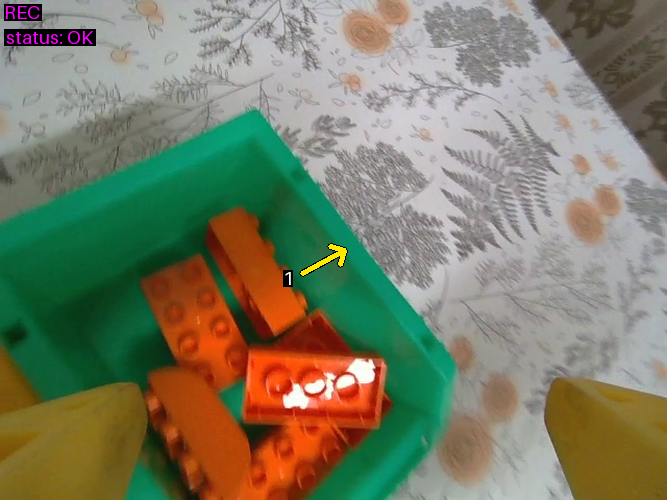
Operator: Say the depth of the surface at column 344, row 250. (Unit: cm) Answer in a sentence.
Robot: That's 17.0 centimeters.
